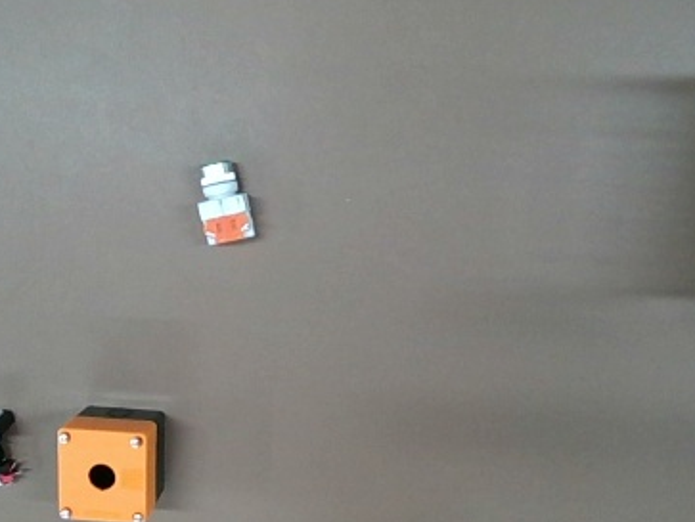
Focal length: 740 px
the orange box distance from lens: 56.8 centimeters
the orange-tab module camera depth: 58.3 centimeters
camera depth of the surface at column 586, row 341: 62.2 centimeters
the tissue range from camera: No tissue visible
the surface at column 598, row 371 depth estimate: 62.4 centimeters
